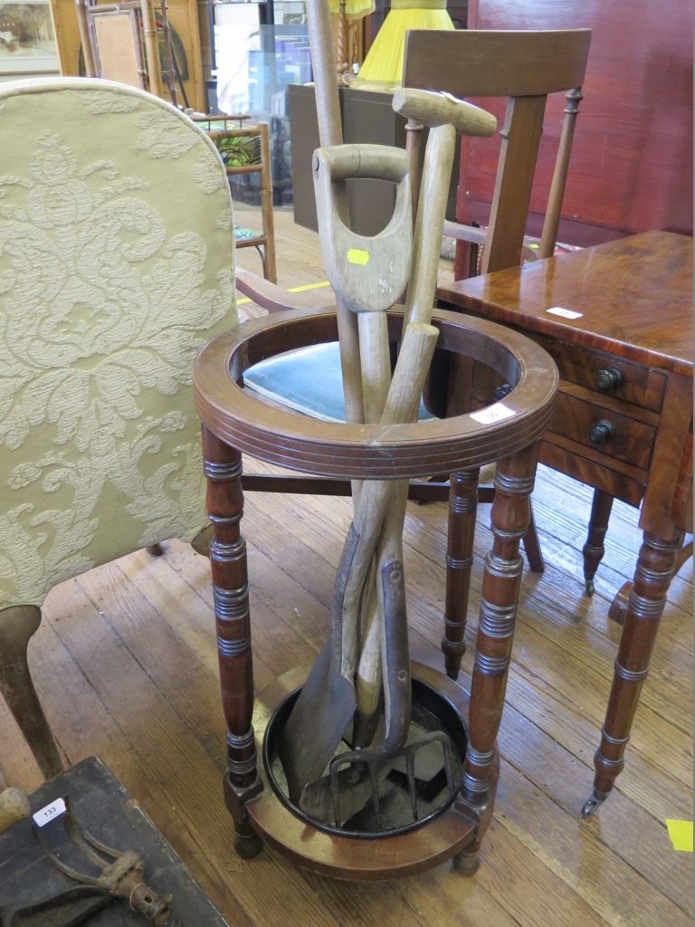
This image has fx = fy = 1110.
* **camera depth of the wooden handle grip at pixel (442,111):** 1.29 m
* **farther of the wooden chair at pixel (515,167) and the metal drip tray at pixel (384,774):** The wooden chair
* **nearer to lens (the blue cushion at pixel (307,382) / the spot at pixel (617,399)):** The spot at pixel (617,399)
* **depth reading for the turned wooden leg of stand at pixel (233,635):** 1.42 m
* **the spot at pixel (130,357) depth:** 1.49 m
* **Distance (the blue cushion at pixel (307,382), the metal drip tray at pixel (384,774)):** 0.67 m
